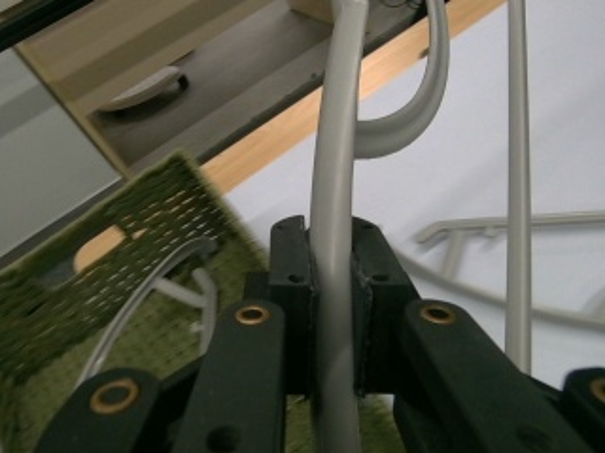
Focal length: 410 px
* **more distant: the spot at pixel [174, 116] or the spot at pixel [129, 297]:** the spot at pixel [174, 116]
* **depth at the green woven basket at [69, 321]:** 36.5 cm
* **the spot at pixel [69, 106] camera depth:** 122.5 cm
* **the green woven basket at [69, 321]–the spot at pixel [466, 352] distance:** 39.1 cm
